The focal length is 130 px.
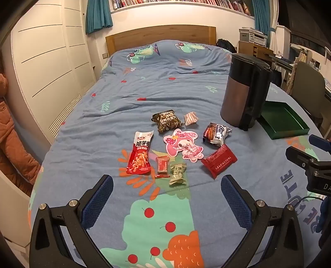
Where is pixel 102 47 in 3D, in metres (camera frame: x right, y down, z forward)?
(-0.955, -1.369, 1.342)

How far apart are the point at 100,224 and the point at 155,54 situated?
52.55 inches

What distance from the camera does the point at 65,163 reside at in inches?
13.09

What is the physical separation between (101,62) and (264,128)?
211.0cm

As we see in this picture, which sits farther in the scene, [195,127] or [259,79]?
[195,127]

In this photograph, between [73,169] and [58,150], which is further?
[58,150]

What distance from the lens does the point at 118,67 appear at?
108.2 centimetres

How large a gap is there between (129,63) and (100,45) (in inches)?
34.63

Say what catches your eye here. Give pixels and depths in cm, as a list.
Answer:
- red square packet (219, 161): 28.0 cm
- long red packet (140, 153): 33.2 cm
- silver cookie bag (217, 134): 32.4 cm
- bed (145, 90): 61.5 cm
- dark brown packet (167, 122): 37.8 cm
- pink cartoon-shaped pack (182, 145): 33.5 cm

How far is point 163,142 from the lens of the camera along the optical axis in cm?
35.9

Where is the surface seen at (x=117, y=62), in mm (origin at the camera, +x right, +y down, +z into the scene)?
(-528, -838, 1117)

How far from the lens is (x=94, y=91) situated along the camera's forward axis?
74.9 cm

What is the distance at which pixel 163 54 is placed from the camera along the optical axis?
3.425 ft

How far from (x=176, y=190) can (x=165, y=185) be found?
0.03 meters

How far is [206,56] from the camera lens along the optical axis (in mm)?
1020

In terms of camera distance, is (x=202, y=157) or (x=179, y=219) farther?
(x=202, y=157)

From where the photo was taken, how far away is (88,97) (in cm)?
68.7

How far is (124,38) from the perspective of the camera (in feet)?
4.14
